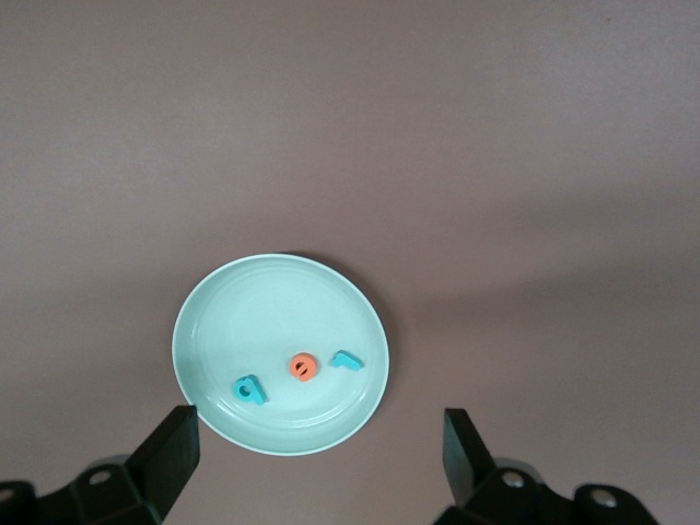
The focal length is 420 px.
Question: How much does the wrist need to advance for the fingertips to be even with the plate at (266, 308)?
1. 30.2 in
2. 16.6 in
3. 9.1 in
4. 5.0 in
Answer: 3

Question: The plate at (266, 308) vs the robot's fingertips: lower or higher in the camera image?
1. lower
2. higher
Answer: 2

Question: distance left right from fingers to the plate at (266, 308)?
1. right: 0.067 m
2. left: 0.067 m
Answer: 2

